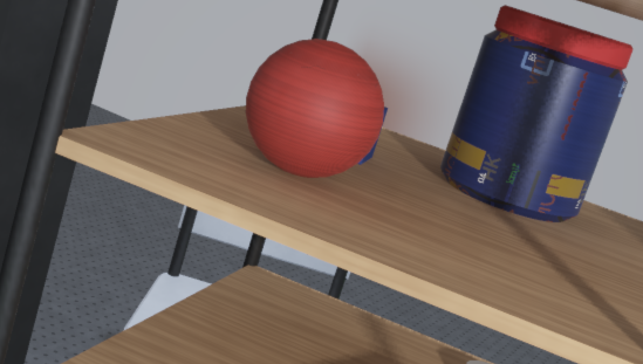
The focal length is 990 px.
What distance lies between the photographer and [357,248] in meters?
0.393

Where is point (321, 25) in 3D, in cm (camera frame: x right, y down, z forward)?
(0.0, -11.2, 70.4)

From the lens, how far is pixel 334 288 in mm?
2351

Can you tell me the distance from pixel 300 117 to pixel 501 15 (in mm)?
169

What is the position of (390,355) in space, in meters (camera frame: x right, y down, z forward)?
(0.046, 0.115, 0.658)

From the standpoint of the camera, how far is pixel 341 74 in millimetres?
450

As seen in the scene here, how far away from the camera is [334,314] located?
2.296 ft

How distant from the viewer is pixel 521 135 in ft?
1.763

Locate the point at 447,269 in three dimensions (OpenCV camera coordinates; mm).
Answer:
(51, 36, 403)

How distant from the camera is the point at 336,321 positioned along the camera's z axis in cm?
68.8

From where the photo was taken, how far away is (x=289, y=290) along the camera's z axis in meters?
0.719

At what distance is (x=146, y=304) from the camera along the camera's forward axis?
2156 mm

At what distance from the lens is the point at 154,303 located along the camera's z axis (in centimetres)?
217.3
